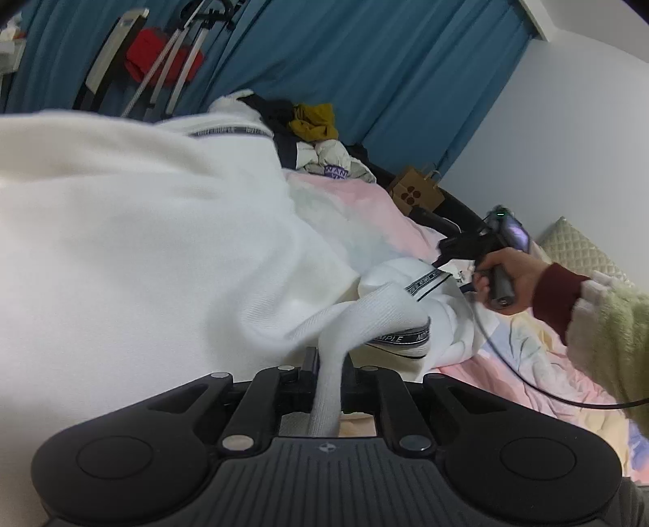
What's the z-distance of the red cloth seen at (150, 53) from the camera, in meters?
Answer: ~0.85 m.
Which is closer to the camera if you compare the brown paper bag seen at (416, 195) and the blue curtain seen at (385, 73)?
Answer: The blue curtain.
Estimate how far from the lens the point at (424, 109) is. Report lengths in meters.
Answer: ~1.70 m.
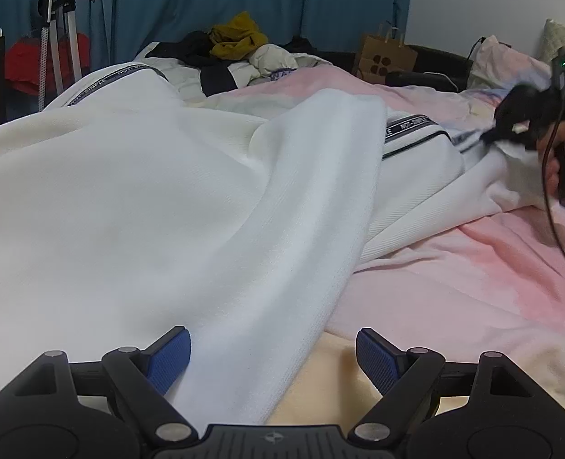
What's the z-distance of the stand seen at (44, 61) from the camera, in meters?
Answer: ~0.93 m.
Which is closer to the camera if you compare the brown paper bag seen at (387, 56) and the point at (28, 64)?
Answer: The point at (28, 64).
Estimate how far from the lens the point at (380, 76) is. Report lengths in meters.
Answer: ~1.67 m.
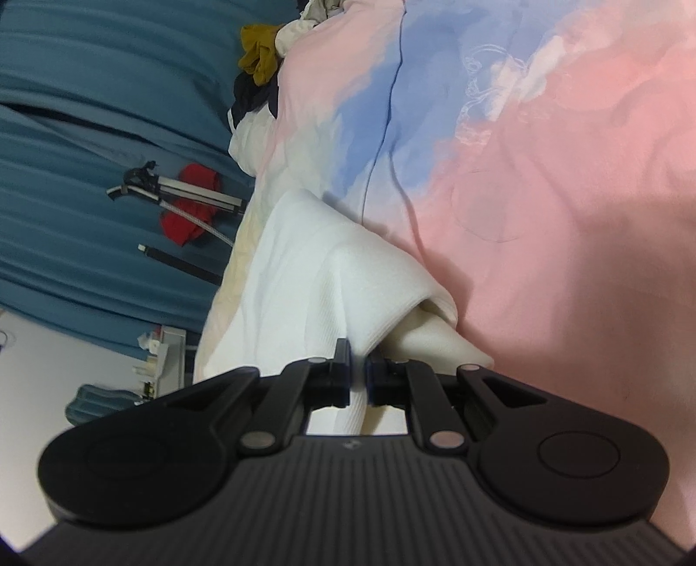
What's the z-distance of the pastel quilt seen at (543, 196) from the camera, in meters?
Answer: ~0.14 m.
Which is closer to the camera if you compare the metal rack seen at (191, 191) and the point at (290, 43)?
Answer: The point at (290, 43).
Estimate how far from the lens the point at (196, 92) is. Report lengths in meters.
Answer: ~1.21 m.
